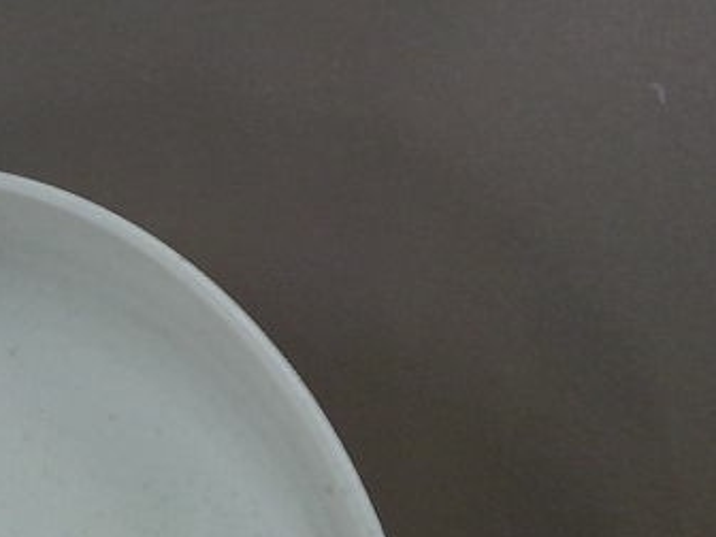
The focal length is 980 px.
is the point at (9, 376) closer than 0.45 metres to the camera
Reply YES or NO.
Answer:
YES
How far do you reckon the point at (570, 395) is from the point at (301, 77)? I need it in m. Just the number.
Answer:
0.080
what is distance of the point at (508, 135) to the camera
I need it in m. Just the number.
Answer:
0.186
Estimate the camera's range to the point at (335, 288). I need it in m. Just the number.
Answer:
0.190
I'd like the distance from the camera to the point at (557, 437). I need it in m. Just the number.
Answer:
0.180
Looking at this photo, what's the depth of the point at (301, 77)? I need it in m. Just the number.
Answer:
0.195
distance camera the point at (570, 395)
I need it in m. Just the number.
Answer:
0.180
